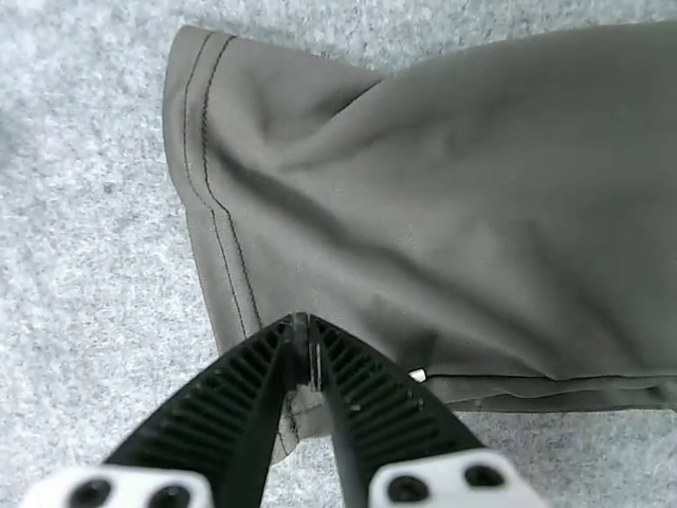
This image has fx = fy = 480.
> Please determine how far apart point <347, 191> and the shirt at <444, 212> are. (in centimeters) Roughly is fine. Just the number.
4
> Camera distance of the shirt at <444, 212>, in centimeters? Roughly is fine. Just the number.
19
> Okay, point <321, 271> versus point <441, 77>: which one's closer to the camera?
point <441, 77>
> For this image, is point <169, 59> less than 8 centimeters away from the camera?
No.
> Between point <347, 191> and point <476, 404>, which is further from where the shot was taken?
point <476, 404>
